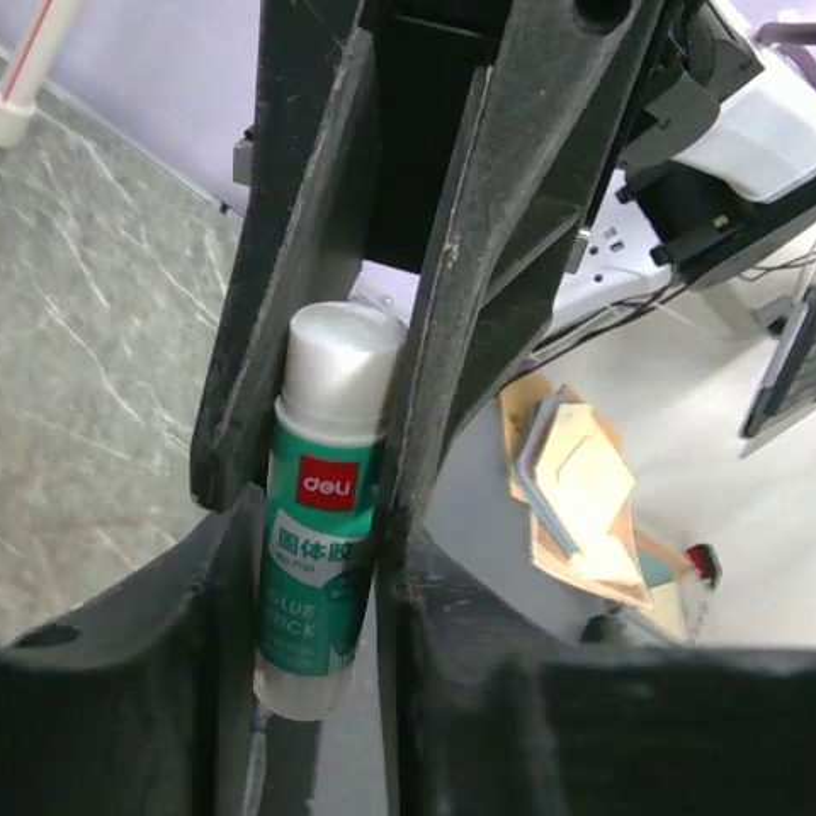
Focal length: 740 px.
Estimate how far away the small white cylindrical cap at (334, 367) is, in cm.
9.6
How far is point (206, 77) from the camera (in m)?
0.693
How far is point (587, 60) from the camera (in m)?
0.101
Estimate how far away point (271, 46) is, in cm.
10.3
